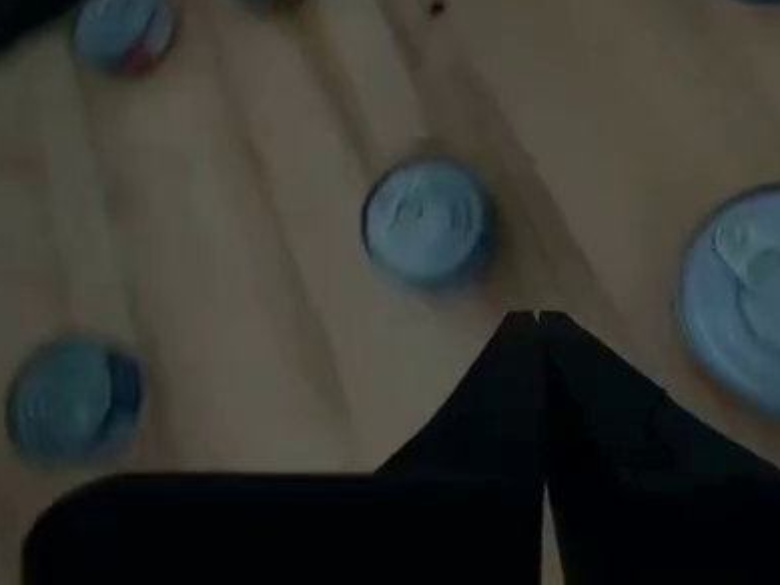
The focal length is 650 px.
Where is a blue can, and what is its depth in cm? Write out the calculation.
Location: (75, 397)
Edges: (9, 400), (141, 400)
Span in the image = 141 - 9 = 132 px
Actual span: about 9.0 cm
Depth = focal length * actual span / span in the image = 650 * 9.0 / 132 = 44.3 cm
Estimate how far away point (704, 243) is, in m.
0.244
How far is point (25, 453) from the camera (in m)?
0.440
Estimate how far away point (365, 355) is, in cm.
44.3
